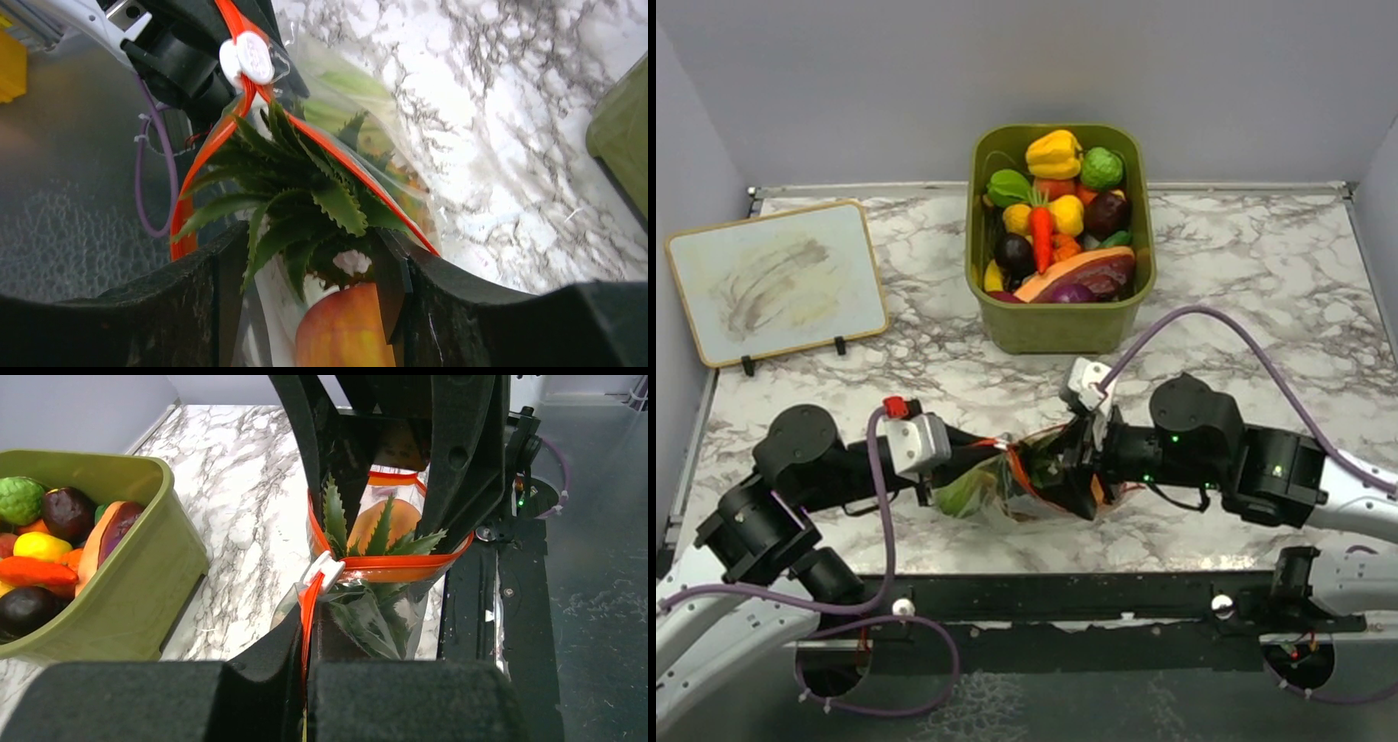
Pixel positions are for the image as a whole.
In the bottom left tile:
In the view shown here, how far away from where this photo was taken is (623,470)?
0.515 metres

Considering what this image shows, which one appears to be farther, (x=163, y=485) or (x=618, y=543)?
(x=618, y=543)

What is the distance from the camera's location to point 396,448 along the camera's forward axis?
191 mm

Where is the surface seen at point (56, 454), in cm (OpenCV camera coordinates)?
(-39.8, -15.8, 48.1)

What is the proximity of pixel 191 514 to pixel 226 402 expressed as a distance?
17.05 inches

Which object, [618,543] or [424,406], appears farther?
[618,543]

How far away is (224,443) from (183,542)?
0.375 m

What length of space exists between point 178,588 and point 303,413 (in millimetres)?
363

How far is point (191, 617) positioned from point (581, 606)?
515mm

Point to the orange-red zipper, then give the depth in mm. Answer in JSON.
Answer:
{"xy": [397, 565], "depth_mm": 137}

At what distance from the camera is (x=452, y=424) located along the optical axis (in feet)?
0.409

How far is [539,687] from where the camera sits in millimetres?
355

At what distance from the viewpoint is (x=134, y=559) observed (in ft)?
1.183

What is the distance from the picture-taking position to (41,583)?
42.3 cm

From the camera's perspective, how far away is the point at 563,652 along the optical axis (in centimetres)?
37.2

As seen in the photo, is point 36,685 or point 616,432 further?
point 616,432

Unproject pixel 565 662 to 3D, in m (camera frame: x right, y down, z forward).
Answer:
(0.267, 0.112, 0.366)

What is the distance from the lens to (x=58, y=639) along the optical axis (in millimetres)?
307
